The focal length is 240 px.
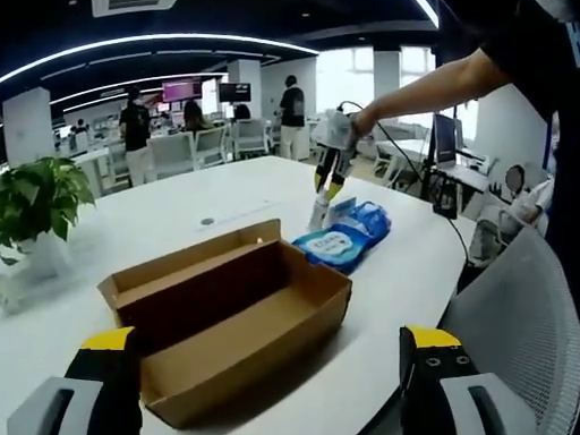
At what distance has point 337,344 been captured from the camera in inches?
12.19

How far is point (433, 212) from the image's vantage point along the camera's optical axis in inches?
28.97

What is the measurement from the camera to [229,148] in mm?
3314

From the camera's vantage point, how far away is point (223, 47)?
4.649m

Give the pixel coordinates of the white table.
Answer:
(35, 340)

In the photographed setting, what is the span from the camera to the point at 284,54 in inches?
224.20

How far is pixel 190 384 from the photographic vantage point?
23.5 centimetres

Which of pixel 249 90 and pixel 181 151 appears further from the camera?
pixel 249 90

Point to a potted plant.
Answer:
[31,210]

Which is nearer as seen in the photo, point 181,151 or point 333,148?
point 333,148

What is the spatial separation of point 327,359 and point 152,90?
721.7 centimetres

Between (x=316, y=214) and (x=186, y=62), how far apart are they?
22.942ft

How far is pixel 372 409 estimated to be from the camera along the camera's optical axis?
0.212 meters

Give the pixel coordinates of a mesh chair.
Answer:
(517, 331)

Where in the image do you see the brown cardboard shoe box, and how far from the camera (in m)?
[240, 324], 0.337 m

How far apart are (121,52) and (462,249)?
19.119ft

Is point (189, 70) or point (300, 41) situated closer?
point (300, 41)

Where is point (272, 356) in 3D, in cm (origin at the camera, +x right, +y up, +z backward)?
(-1.7, -15.1, -22.9)

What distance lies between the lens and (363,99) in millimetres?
4866

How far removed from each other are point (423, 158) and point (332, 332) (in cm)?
215.6

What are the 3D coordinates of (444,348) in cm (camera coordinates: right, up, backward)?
(6.9, -5.5, -7.6)
